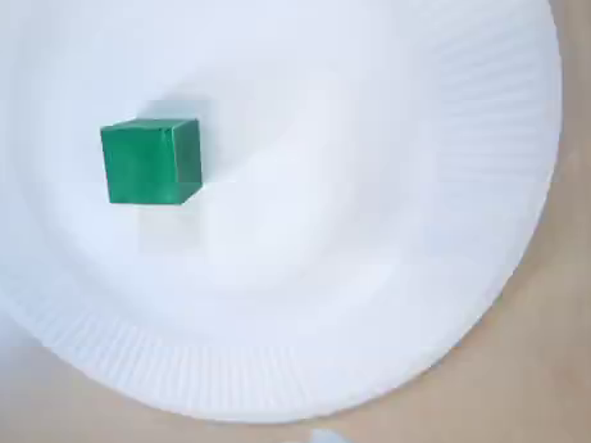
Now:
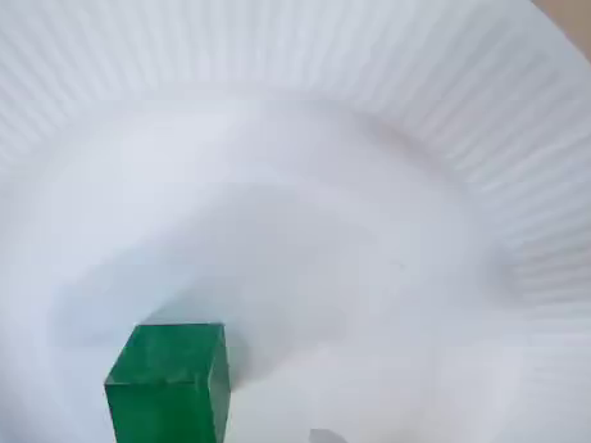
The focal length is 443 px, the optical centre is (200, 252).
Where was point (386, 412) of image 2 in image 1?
[326, 208]
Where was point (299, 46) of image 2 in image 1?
out of view
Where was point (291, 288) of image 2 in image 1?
[254, 90]
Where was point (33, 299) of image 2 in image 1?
[57, 93]
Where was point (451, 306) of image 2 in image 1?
[381, 106]
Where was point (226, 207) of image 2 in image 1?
[205, 12]
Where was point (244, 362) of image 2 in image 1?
[215, 158]
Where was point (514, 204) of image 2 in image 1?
[429, 6]
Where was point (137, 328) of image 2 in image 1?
[133, 121]
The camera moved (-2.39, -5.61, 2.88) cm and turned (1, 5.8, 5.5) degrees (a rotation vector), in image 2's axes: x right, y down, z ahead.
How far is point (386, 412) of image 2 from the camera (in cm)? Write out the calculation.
Match in image 1: (326, 208)
Lens distortion: small
Corrected for the turn = (326, 208) rotated by (-1, -5.8, -5.5) degrees = (274, 207)
Disparity in y = 207 - 412 = -205 px
Pixels from centre = 207 - 252 = -45 px
Depth = (focal length * move down - pixels from centre * move ahead) / disparity = (443 * (-5.61) - (-45) * 2.88) / (-205) = (-2485.23 - (-129.6)) / (-205) = -2355.63 / (-205) = 11.5 cm
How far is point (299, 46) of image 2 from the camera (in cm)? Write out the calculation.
Match in image 1: out of view, so can't triangulate
Estimated depth ≈ 8.3 cm
